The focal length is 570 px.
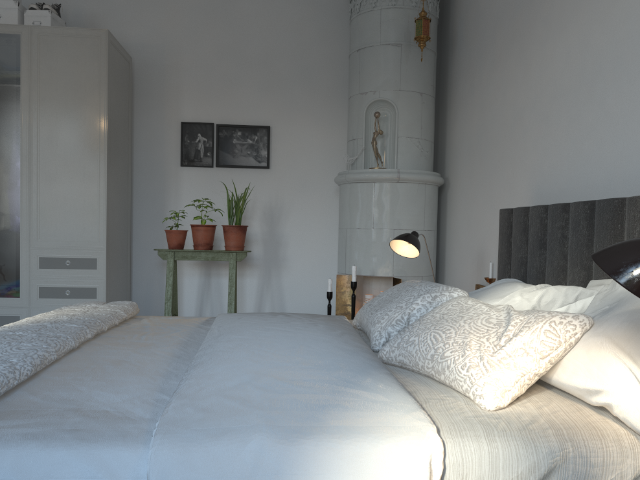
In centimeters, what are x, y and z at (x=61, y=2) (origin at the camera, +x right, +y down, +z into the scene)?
(-195, -179, 438)

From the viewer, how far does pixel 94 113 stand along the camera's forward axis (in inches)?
146

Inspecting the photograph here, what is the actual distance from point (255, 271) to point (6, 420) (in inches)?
134

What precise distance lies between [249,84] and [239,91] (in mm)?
98

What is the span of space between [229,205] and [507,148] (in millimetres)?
1885

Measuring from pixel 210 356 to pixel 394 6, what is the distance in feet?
10.2

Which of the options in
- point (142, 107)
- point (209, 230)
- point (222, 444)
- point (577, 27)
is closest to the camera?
point (222, 444)

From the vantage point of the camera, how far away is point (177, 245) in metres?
3.97

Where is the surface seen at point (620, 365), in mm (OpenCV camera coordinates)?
(655, 273, 1239)

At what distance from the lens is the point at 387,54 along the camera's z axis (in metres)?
3.86

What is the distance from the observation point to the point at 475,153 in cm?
357

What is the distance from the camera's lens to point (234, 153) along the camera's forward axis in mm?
4484

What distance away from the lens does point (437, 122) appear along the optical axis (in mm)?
4437

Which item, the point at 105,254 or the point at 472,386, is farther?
the point at 105,254

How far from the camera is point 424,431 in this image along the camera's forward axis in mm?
1105

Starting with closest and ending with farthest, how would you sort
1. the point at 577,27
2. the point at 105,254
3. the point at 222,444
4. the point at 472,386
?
the point at 222,444 → the point at 472,386 → the point at 577,27 → the point at 105,254

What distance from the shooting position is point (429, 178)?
152 inches

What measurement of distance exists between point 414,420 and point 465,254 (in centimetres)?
268

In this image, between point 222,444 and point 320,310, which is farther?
point 320,310

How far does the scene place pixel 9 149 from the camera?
6008mm

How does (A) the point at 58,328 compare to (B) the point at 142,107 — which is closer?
(A) the point at 58,328

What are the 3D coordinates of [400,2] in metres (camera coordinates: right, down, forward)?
(0.54, -1.58, 3.85)

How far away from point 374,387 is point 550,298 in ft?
2.54
